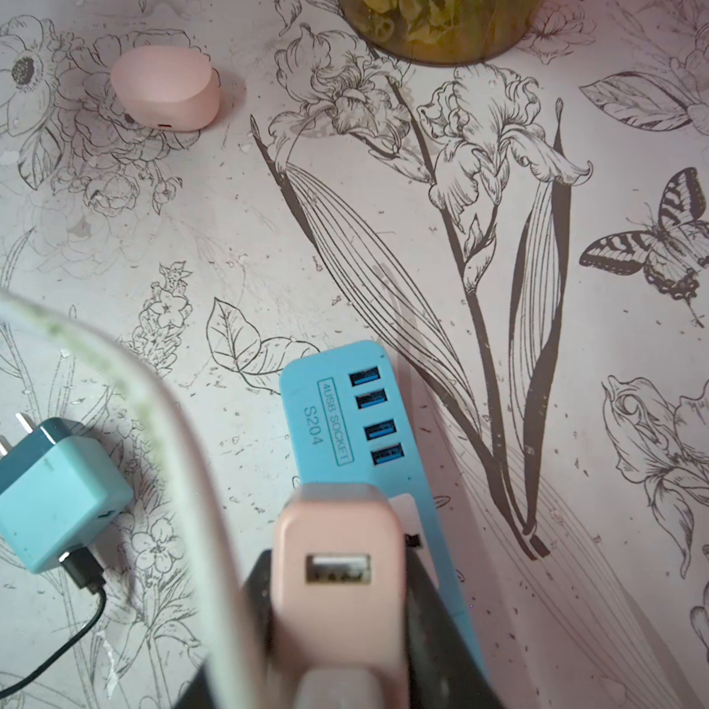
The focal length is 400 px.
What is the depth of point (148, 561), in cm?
17.8
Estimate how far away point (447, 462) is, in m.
0.189
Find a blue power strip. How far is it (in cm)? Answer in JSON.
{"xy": [319, 424], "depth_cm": 16.4}
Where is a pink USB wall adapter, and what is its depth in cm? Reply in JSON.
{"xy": [335, 535], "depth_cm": 7.6}
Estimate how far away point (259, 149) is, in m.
0.244
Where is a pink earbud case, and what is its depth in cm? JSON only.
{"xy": [166, 90], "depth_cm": 22.7}
